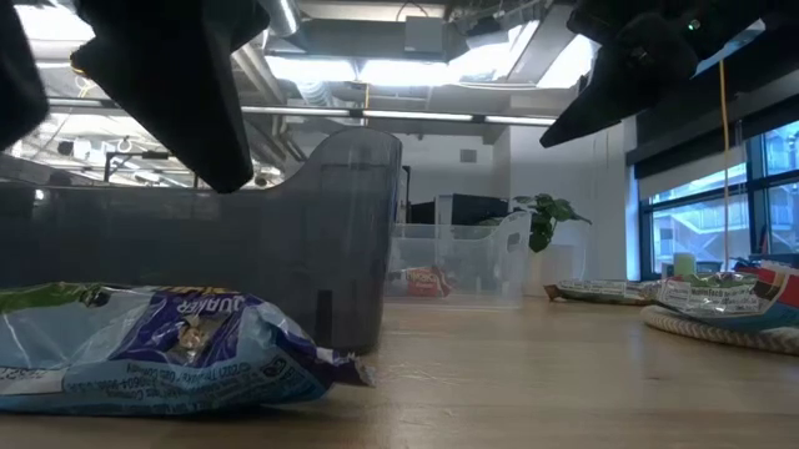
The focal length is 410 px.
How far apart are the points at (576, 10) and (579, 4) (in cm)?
0.5
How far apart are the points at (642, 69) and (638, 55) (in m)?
0.035
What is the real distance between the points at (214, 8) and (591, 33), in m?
0.360
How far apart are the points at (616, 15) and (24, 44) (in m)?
0.392
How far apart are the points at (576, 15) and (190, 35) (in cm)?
35.0
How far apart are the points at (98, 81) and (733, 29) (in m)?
0.425
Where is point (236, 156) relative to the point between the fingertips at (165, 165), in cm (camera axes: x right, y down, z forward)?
0.4, -0.7, 2.8
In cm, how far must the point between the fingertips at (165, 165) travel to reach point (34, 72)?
2.9
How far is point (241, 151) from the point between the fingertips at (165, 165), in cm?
3.0
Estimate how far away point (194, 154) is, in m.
0.116
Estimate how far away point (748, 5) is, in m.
0.315
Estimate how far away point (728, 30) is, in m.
0.324
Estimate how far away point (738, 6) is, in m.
0.315
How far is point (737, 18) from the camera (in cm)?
31.9
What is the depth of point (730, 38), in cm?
33.2
